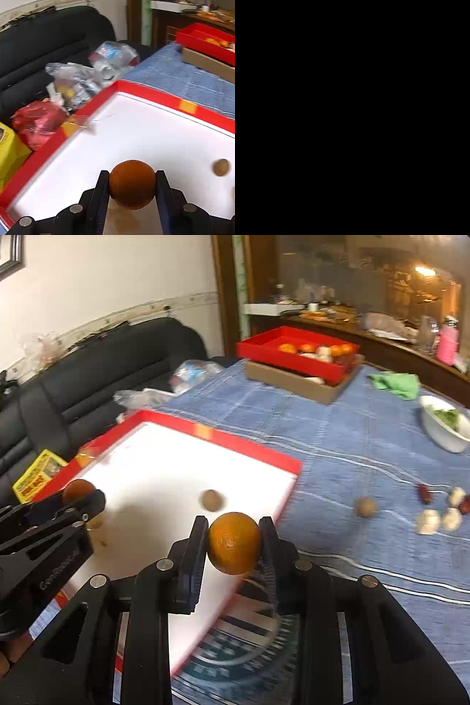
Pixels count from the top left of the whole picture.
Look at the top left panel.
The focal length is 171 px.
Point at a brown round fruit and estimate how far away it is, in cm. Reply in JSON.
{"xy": [221, 168], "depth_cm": 18.0}
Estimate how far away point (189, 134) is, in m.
0.239
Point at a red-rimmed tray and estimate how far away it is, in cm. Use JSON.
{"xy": [188, 105], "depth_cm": 25.3}
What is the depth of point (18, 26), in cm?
69.9
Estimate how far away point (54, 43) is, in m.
0.839
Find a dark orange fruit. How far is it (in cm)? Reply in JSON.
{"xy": [131, 184], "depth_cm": 10.4}
